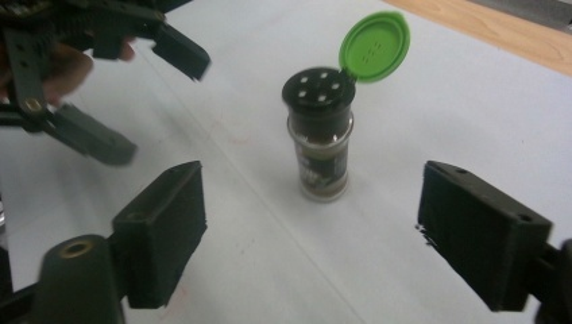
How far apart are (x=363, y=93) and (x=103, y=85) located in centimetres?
32.0

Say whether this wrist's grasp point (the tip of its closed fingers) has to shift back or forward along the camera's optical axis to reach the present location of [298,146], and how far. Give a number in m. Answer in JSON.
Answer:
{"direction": "forward", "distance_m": 0.074}

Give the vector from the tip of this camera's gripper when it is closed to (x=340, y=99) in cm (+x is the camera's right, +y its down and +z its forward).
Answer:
(2.0, -3.9, 4.0)

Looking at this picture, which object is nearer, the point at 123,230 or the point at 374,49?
the point at 123,230

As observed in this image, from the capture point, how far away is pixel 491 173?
0.233 m

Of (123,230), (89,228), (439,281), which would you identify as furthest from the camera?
(89,228)

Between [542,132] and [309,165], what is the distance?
21.1 centimetres

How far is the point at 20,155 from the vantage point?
31.7 cm

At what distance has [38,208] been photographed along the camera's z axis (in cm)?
27.5

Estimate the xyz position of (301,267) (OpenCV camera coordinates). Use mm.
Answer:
(12, 77, 212)

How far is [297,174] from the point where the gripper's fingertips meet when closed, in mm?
145

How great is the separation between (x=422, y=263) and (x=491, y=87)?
7.72 inches

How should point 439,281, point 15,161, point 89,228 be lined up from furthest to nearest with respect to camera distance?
point 15,161 > point 89,228 > point 439,281

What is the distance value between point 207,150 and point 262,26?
21.2 centimetres

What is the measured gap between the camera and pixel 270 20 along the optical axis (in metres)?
0.404

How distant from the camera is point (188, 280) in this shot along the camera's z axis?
218 millimetres

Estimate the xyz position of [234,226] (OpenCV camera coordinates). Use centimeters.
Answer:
(-4.2, 5.2, 23.8)

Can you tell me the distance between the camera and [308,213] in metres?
0.235

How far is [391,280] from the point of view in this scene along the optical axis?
19.9cm

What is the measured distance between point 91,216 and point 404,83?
0.327 meters

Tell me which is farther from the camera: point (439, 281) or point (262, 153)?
point (262, 153)

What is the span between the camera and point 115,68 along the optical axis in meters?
0.388

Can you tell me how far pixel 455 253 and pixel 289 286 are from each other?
14.5cm

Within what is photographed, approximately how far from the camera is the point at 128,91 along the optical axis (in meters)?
0.358

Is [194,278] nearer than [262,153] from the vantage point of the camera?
Yes

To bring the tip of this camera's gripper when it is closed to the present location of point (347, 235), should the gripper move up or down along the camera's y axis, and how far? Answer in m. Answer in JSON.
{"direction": "down", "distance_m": 0.049}

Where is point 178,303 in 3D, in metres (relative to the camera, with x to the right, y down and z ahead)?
(-0.077, 0.102, 0.210)
